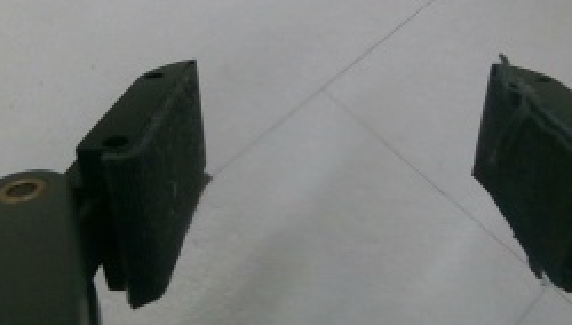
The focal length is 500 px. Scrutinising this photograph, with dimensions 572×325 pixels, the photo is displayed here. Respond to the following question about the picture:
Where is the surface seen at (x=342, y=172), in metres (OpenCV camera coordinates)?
(0.018, 0.003, 0.158)

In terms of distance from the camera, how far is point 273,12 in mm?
188

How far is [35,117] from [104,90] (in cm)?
2.4

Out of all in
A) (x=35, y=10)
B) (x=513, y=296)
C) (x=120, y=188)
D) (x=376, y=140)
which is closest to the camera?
(x=120, y=188)

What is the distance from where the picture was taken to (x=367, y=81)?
0.566ft

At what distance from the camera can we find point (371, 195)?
0.15 meters

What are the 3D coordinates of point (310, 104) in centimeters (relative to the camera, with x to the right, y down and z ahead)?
(0.8, -2.0, 16.9)

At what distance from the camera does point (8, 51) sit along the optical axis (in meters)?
0.18

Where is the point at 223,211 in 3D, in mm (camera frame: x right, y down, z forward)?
(-19, 15, 154)

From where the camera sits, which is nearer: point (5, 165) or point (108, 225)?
point (108, 225)

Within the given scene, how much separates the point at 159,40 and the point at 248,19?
34 millimetres

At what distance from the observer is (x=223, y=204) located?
15.5cm

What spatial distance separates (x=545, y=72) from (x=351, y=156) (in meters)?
0.08

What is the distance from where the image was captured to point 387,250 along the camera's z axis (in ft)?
0.48

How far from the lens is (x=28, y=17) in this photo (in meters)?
0.19

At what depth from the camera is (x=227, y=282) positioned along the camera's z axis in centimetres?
14.4

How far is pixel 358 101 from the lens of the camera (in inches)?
6.65

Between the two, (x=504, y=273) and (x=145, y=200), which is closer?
(x=145, y=200)

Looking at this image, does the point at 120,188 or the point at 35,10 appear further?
the point at 35,10

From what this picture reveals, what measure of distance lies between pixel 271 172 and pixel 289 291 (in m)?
0.04

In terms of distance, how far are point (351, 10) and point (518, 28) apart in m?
0.06

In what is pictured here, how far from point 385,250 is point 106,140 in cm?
9.1

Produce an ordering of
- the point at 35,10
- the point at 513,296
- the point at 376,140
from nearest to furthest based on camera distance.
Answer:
the point at 513,296, the point at 376,140, the point at 35,10
